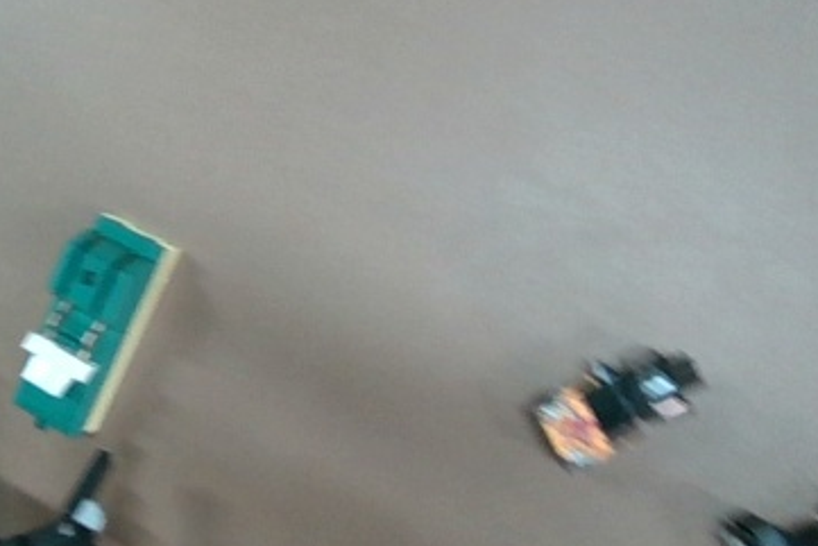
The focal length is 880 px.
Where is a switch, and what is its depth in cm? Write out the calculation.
Position in the image: (91, 322)
Opposite edges: (41, 427), (134, 225)
Size in the image = sqrt((134 - 41)^2 + (427 - 225)^2) = 222 px
Physical size ≈ 12.5 cm
Distance from the camera = focal length * physical size / size in the image = 880 * 12.5 / 222 = 49.5 cm
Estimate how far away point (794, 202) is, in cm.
42.3
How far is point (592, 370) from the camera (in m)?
0.446
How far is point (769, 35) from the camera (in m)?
0.424
